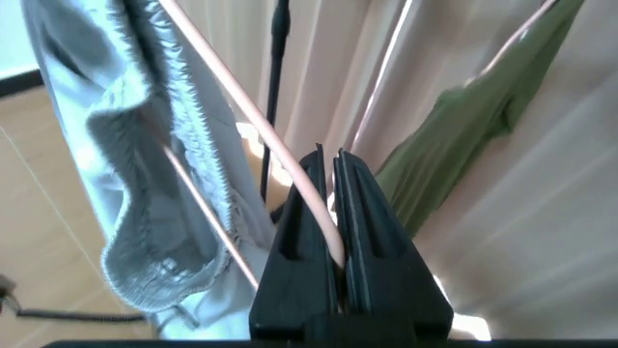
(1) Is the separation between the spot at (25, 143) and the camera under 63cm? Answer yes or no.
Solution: No
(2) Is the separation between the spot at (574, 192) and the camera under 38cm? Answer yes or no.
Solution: No
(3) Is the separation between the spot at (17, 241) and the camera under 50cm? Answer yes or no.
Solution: No
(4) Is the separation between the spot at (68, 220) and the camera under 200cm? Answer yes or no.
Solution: Yes
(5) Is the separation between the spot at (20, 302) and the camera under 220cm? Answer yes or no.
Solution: Yes
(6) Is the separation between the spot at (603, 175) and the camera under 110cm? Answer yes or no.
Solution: Yes
